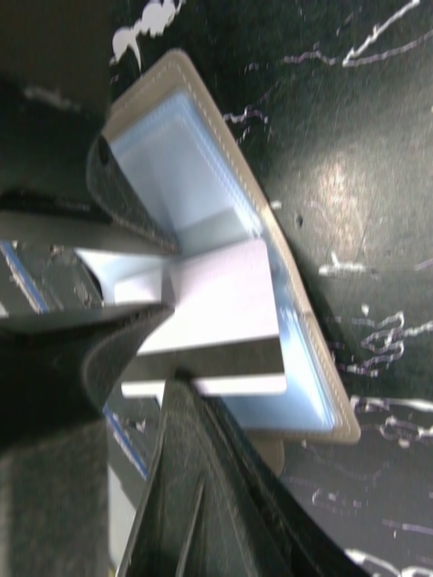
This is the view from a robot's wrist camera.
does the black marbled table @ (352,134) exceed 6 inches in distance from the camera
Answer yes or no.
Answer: no
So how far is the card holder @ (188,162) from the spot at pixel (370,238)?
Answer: The distance is about 3 inches.
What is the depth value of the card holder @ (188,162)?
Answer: The camera is 5 inches from the card holder @ (188,162).
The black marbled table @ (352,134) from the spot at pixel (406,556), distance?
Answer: 9 inches or so.
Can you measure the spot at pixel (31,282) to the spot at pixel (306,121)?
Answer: That's roughly 8 inches.
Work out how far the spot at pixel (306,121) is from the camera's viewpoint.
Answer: The spot at pixel (306,121) sits about 4 inches away.
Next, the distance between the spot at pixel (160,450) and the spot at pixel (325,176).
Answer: 5 inches
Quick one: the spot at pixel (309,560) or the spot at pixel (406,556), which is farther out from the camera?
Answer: The spot at pixel (406,556) is the more distant one.
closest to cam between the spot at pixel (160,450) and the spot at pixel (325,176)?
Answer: Going with the spot at pixel (325,176).
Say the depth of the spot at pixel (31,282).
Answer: 10 inches or so.
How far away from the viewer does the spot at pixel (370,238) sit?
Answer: The spot at pixel (370,238) sits about 5 inches away.
